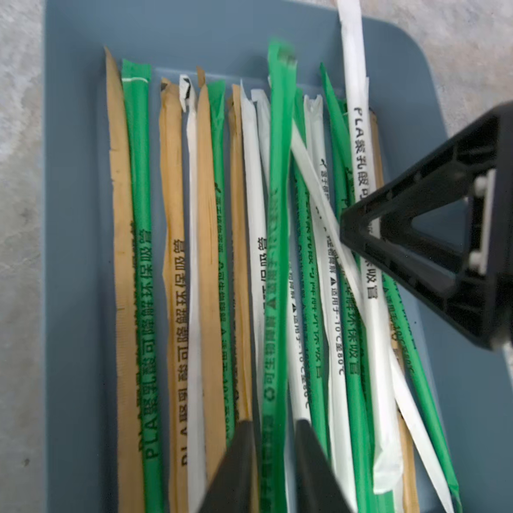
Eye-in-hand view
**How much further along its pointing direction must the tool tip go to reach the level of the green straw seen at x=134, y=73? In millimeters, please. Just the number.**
110

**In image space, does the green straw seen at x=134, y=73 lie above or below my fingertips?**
above

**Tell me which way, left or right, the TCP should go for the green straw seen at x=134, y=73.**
left

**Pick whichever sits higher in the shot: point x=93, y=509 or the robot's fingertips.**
the robot's fingertips

